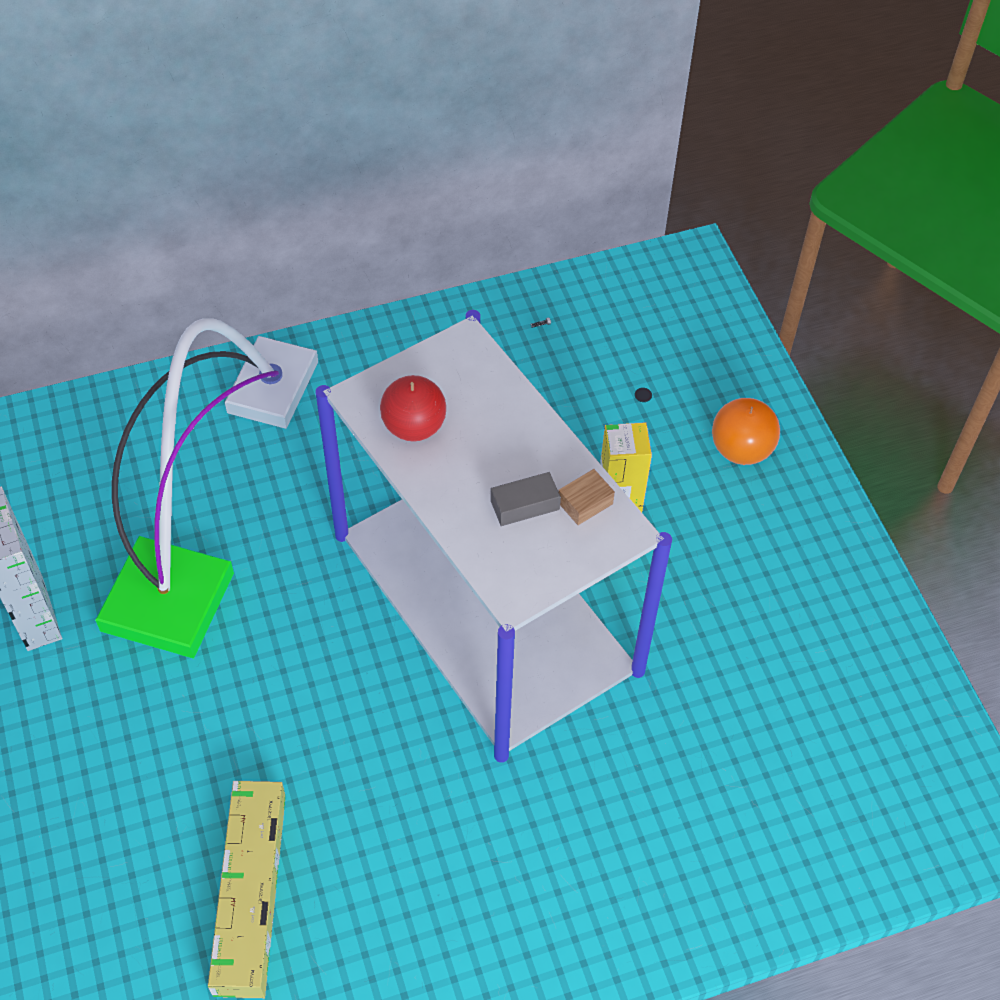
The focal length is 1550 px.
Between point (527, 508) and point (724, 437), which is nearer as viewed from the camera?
point (527, 508)

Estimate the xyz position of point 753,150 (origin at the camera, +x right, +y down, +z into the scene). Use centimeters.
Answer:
(53.2, -73.4, 325.6)

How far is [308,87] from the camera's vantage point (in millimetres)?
1837

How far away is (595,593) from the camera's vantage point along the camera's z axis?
1.73 metres

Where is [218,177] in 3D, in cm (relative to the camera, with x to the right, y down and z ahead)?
(-34.6, -39.7, 190.6)

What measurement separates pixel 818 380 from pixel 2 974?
75.58 inches

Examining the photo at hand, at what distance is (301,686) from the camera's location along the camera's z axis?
1.66 metres

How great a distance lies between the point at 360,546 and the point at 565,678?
0.28 m

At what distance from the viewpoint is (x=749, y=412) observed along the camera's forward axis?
1781 millimetres

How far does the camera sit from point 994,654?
2.61m

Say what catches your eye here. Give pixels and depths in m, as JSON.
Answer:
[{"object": "block", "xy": [586, 496], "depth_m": 1.449}]

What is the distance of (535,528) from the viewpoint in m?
1.45

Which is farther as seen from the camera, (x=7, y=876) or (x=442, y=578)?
(x=442, y=578)

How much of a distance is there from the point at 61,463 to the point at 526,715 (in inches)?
24.82

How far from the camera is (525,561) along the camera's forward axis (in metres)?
1.43

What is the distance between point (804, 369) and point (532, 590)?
1.65 m

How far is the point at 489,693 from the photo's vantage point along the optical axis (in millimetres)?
1651

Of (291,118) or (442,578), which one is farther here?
(291,118)
